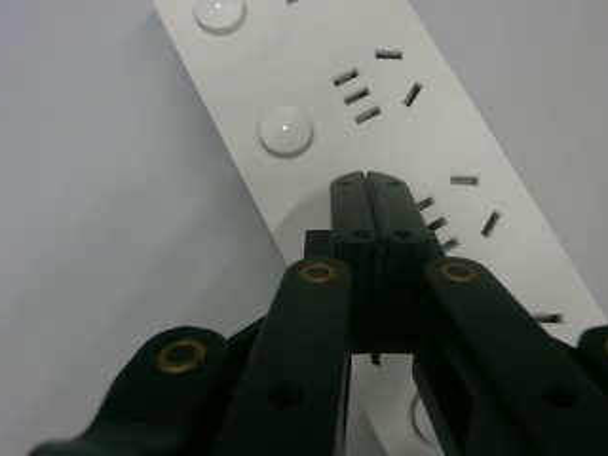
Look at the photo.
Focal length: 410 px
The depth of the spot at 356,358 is 9.6 cm.
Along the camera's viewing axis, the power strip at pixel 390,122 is 11.3 cm out.
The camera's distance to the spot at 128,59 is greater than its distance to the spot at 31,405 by 2.1 cm.
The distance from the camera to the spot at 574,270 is 10.3 cm.
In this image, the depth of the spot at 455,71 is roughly 14.7 cm.
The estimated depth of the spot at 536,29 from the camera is 14.8 cm.
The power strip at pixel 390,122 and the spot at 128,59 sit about 10.3 cm from each other.
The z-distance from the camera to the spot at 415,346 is 7.9 cm.
